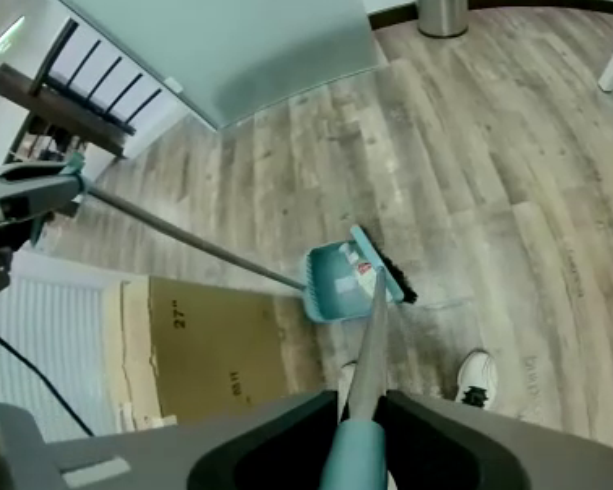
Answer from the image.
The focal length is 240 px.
From the lens, the point at column 153, row 210 is about fifty-five inches away.
Measured point to point, the point at column 300, row 70 and the flat cardboard box at pixel column 205, row 336 are forty-two inches apart.
Seen from the camera, the flat cardboard box at pixel column 205, row 336 lies at a depth of twenty-one inches.
Between the point at column 443, row 262 and the point at column 300, row 70, the one closer to the camera is the point at column 443, row 262.
In this photo, of the point at column 407, row 364 and the point at column 318, row 203, the one closer to the camera is the point at column 407, row 364.
From the look of it, the point at column 390, row 96 is thirty-four inches from the camera.
The Euclidean distance from the point at column 407, row 364 to the point at column 318, row 203 measures twenty-three inches.
